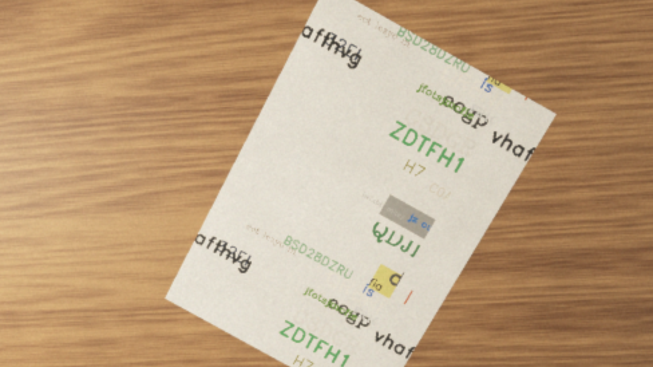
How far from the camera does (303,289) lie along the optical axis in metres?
0.404

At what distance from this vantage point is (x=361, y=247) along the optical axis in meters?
0.393

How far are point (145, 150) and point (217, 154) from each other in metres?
0.062

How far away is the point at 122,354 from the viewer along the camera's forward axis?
0.432 metres

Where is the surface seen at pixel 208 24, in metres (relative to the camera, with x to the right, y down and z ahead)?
(-0.095, -0.128, 0.389)

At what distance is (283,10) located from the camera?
38.0cm

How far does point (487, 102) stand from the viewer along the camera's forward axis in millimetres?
366

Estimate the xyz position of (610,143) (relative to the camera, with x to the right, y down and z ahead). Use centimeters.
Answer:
(22.8, -3.2, 35.7)

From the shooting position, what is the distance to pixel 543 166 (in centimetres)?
36.6

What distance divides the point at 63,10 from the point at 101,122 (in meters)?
0.094

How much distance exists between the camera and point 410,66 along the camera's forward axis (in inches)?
14.62

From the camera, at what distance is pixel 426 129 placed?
14.77 inches

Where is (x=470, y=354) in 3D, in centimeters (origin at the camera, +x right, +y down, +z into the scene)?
(12.4, 14.7, 39.1)

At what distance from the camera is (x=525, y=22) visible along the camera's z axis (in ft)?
1.168

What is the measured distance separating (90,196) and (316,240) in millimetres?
197
